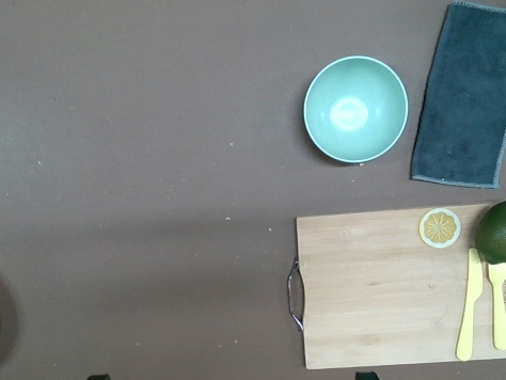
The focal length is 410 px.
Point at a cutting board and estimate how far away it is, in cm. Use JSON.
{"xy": [404, 286], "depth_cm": 61.0}
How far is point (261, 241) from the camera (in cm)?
61.7
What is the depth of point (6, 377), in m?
0.673
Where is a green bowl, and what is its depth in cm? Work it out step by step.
Location: (354, 111)
Opposite edges: (356, 56), (356, 162)
Apparent size = 162 - 56 = 106 px
Real size: about 13.8 cm
Distance = focal length * real size / apparent size = 410 * 13.8 / 106 = 53.4 cm
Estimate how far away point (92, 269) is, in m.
0.635
